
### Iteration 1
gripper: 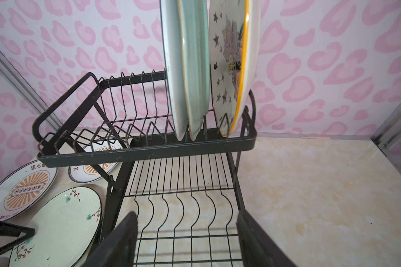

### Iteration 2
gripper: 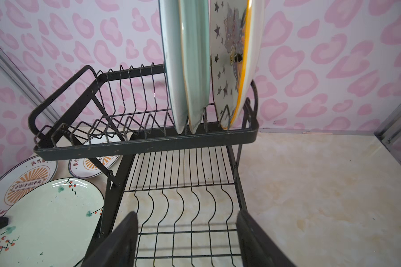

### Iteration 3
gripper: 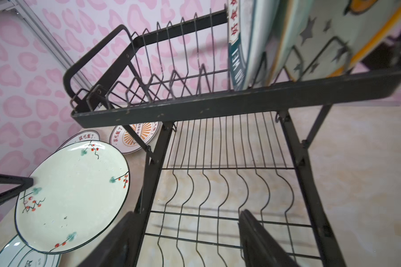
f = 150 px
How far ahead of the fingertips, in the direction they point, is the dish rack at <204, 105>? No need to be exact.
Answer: 5 centimeters from the fingertips.
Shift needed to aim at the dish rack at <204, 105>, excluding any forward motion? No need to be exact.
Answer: Move 2 centimeters right and 5 centimeters up to align with the dish rack at <204, 105>.
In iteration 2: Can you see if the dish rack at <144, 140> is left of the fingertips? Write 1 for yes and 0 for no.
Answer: 1
